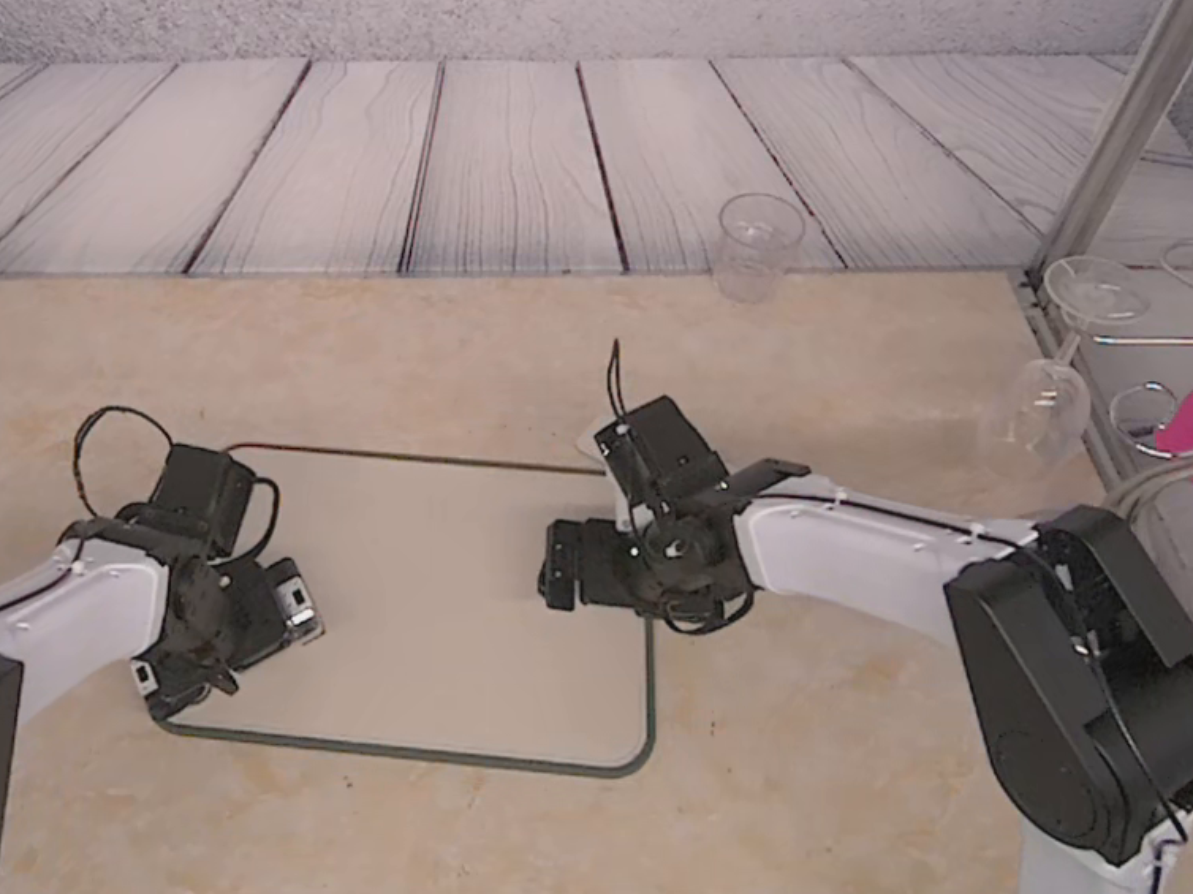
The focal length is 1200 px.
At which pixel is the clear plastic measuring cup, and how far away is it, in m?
(760, 230), 1.221 m
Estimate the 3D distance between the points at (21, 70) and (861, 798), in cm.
93.2
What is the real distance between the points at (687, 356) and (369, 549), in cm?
38.0
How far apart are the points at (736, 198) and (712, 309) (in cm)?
11.4
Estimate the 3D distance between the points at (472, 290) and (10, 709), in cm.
80.9
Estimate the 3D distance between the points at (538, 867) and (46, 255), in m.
0.79
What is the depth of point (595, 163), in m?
1.17
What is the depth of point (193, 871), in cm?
86.1
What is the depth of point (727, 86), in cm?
110.5
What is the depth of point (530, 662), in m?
0.96
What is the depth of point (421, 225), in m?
1.22
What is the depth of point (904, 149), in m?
1.16
